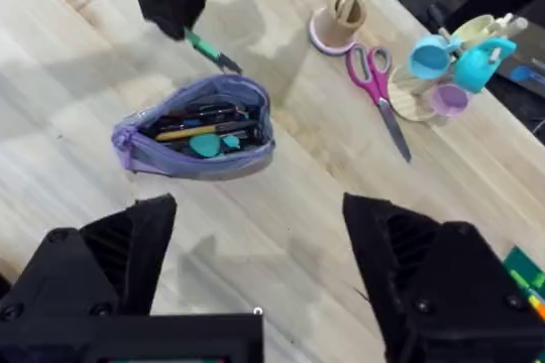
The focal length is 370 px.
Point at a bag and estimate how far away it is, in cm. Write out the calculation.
Location: (147, 156)
Endpoints: (112, 136), (270, 119)
Span in the image = sqrt((270 - 112)^2 + (136 - 119)^2) = 159 px
Physical span ≈ 20.8 cm
Depth = focal length * physical span / span in the image = 370 * 20.8 / 159 = 48.4 cm
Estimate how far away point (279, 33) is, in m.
0.592
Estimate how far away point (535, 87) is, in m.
1.768
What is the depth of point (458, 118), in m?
0.630
